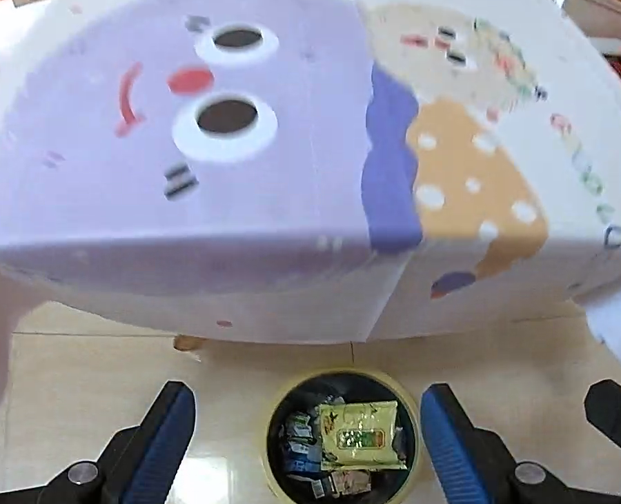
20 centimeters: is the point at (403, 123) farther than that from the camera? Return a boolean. True
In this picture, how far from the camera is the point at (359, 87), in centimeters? The point at (359, 87) sits about 29.2 centimeters away.
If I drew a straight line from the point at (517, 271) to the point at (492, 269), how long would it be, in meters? Just about 0.022 meters.
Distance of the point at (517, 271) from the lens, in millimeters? About 269 millimeters.
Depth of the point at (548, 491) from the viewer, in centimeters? The camera is 6.1 centimeters from the point at (548, 491).
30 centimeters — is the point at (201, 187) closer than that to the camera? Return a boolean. True
